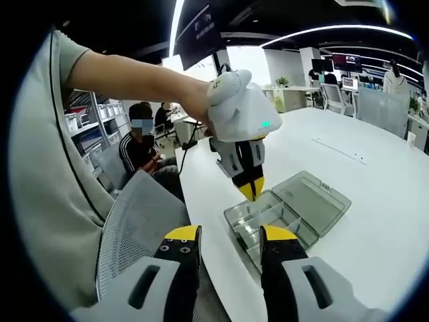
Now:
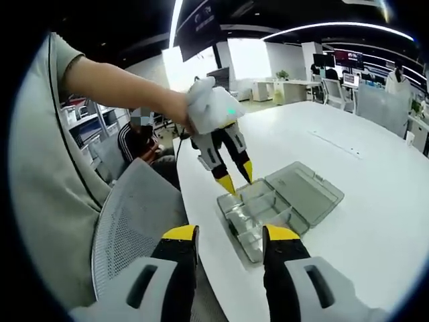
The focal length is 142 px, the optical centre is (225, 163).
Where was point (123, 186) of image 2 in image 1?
[127, 197]
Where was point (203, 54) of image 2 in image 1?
[203, 62]
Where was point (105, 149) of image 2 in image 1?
[106, 159]
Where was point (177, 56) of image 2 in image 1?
[177, 65]
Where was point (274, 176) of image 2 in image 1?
[281, 186]
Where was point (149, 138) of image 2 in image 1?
[150, 148]
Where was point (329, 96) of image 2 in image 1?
[329, 101]
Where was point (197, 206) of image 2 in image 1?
[203, 219]
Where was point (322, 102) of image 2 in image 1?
[322, 107]
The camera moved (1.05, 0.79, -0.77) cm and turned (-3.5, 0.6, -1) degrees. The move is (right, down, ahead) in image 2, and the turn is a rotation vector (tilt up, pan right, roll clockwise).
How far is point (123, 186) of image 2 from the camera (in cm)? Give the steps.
Match in image 1: (127, 197)
Lens distortion: too large to triangulate
Depth: about 23.9 cm
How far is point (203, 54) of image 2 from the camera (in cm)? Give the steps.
Match in image 1: (203, 62)
Lens distortion: too large to triangulate
Depth: about 313.0 cm
